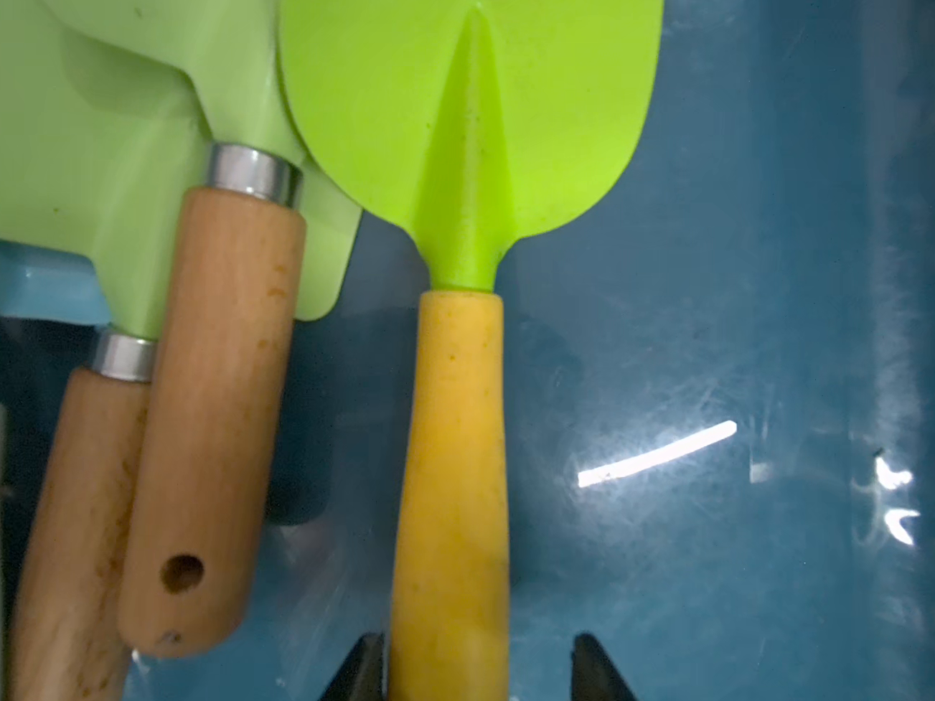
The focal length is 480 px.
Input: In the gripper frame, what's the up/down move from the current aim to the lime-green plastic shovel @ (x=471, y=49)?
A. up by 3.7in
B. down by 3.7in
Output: A
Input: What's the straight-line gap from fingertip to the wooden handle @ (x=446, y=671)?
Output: 0.8in
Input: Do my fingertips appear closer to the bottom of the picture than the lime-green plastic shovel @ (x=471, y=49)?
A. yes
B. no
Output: A
